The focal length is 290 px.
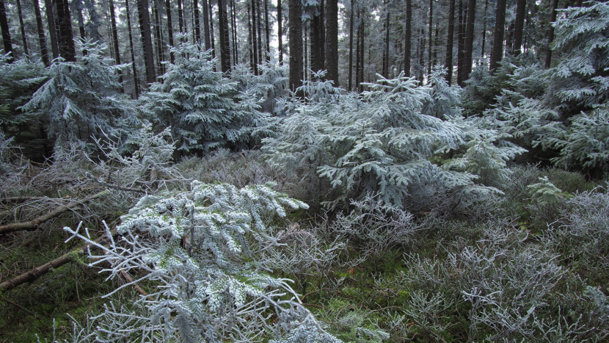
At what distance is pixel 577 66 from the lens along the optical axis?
22.3ft

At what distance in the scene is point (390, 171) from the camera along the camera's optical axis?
3580 mm

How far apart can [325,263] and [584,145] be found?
6.11 m

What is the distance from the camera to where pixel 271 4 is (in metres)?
24.9

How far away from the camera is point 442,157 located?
6.41 metres

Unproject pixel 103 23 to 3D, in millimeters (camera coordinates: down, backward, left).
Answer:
(-12412, -24156, 16889)

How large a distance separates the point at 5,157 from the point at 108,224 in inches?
159

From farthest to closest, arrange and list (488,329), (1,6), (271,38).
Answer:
(271,38), (1,6), (488,329)

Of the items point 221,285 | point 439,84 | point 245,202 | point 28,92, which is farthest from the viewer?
point 28,92

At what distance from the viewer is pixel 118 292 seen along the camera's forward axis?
262 centimetres

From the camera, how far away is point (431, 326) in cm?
216

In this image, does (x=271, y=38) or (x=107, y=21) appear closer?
(x=107, y=21)

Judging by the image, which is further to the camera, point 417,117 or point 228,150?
point 228,150

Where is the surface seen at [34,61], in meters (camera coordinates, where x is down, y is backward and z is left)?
(-3.99, -10.40, 9.77)

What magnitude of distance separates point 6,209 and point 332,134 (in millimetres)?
4219

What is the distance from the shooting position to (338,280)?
2.85 metres

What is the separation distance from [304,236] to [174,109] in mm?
6739

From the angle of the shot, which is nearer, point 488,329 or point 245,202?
point 245,202

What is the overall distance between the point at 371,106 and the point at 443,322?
287cm

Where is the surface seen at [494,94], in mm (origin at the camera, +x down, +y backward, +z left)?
(-2888, -10758, -7109)

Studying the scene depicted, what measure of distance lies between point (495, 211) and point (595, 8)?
6.45 metres

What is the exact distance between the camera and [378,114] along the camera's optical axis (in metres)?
3.90

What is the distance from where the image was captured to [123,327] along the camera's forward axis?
2.17 m
